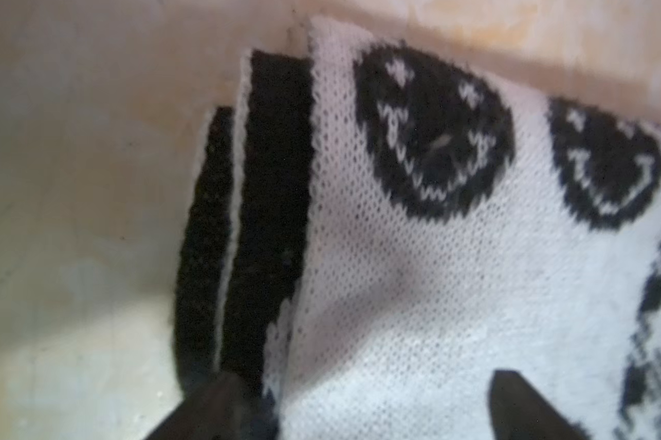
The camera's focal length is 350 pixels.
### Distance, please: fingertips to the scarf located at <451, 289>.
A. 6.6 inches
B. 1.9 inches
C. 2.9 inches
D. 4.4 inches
B

